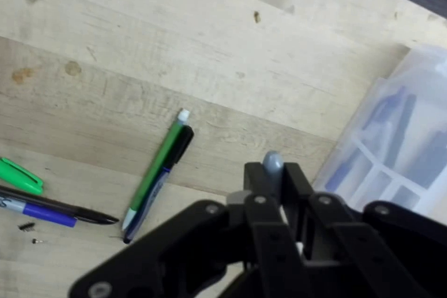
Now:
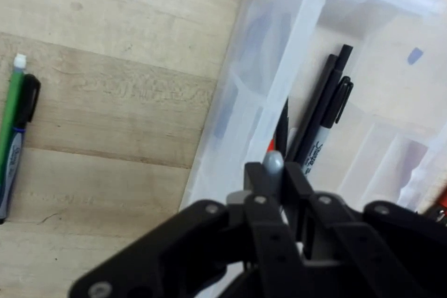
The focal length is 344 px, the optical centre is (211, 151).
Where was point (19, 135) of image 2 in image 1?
[166, 174]
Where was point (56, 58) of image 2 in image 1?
[211, 114]
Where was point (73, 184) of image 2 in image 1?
hidden
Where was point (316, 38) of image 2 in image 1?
[432, 116]
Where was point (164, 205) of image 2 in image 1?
hidden
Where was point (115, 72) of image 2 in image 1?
[255, 128]
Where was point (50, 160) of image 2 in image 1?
[181, 195]
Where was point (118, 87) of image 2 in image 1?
[254, 141]
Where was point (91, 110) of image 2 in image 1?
[226, 157]
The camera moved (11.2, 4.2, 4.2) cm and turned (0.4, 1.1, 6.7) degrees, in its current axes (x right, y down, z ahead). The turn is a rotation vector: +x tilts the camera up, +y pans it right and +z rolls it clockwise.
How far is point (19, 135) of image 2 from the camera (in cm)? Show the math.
In image 1: (166, 174)
Lens distortion: small
With the camera's turn undone = (166, 174) rotated by (-0.4, -1.1, -6.7) degrees = (162, 182)
Disparity in x = 162 − 19 = 143 px
Pixels from centre = 162 − 211 = -49 px
Depth = (focal length × move right − pixels from centre × move ahead) ÷ disparity = (344 × 11.2 − (-49) × 4.2) ÷ 143 = (3852.8 − (-205.8)) ÷ 143 = 4058.6 ÷ 143 = 28.4 cm
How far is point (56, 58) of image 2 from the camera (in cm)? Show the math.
In image 1: (211, 114)
Lens distortion: small
With the camera's turn undone = (211, 114) rotated by (-0.4, -1.1, -6.7) degrees = (200, 117)
Disparity in x = 200 − 56 = 144 px
Pixels from centre = 200 − 211 = -11 px
Depth = (focal length × move right − pixels from centre × move ahead) ÷ disparity = (344 × 11.2 − (-11) × 4.2) ÷ 144 = (3852.8 − (-46.2)) ÷ 144 = 3899 ÷ 144 = 27.1 cm
